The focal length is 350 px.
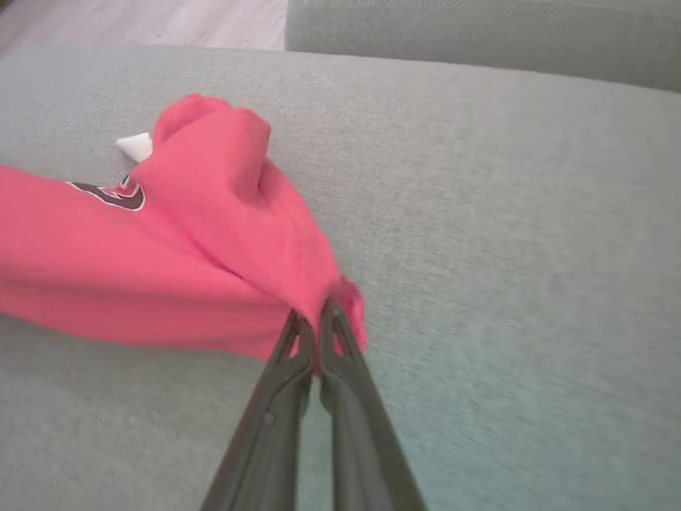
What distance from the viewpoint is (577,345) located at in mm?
161

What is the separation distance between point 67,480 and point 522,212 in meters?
0.282

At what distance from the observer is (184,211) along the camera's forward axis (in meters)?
0.145

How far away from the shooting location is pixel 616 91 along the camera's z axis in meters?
0.245

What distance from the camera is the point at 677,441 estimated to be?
14.0cm

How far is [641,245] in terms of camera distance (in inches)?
7.17

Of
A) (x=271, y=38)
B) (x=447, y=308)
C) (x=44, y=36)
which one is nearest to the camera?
(x=447, y=308)

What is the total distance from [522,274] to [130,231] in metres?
0.186

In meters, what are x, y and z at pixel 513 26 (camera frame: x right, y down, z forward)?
(0.177, -0.235, 0.386)

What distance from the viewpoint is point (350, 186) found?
0.218 meters

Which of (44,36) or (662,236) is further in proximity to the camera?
(44,36)

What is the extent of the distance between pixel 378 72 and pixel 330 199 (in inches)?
5.14

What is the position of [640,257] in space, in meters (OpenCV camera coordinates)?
(0.147, 0.001, 0.179)

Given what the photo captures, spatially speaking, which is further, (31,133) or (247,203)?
(31,133)

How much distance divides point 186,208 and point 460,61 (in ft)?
1.290

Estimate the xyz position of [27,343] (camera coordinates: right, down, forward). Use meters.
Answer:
(-0.197, 0.054, 0.196)

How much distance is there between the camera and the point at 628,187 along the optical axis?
0.661 ft

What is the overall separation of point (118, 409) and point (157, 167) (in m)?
0.128

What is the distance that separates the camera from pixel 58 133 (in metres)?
0.296

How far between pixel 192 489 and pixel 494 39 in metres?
0.480

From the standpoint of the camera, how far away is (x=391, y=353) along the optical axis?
0.545 ft

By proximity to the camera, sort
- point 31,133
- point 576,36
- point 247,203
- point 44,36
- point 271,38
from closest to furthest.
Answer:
point 247,203, point 31,133, point 576,36, point 271,38, point 44,36

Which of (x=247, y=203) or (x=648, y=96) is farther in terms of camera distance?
(x=648, y=96)
